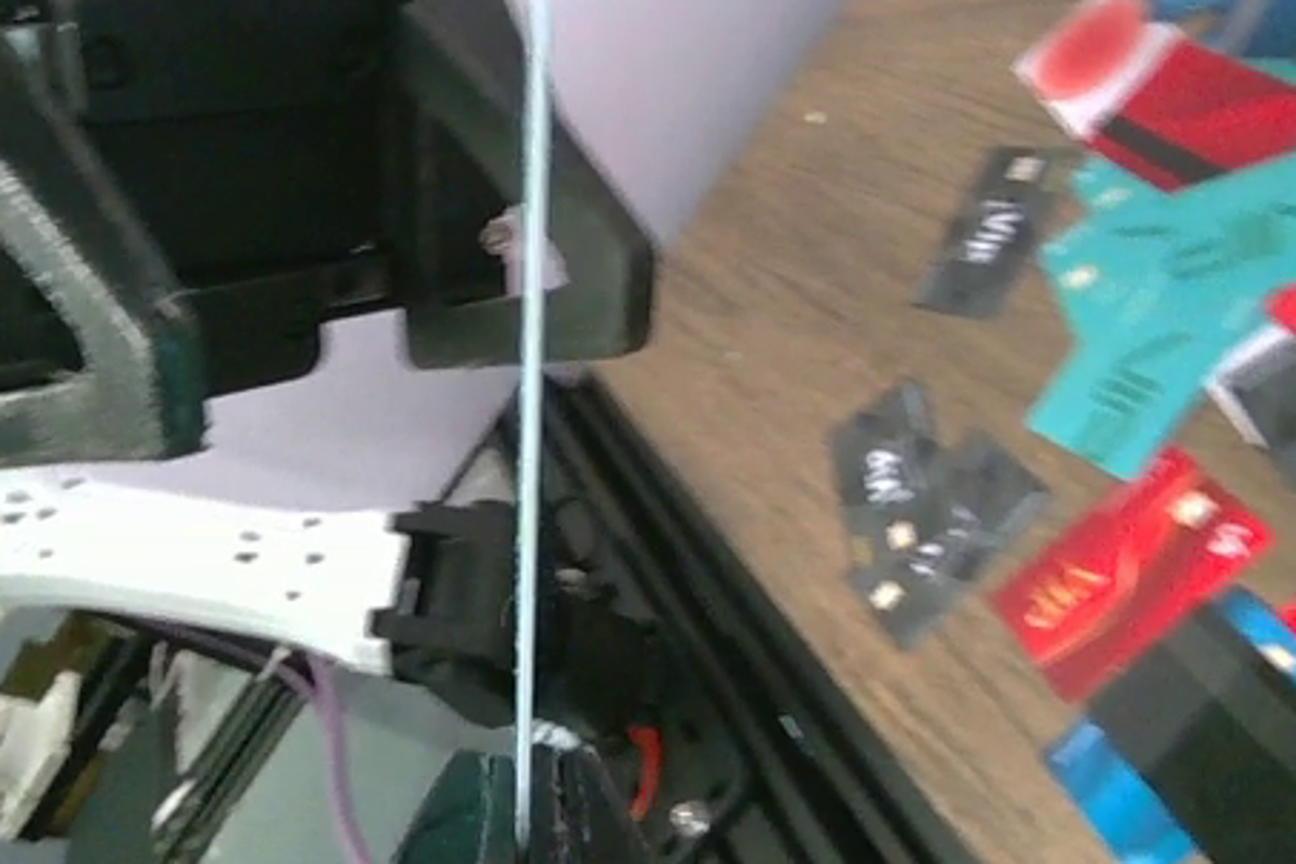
Question: If the goal is to get the teal credit card at x=1168, y=281 farther from the photo's vertical midline, should I tap its right or left side?
Answer: left

Question: In OpenGL-style texture coordinates with v = 0 at the bottom of the image, which has the smaller v, the blue card at x=1122, y=808 or the black card at x=1002, y=216?
Answer: the blue card

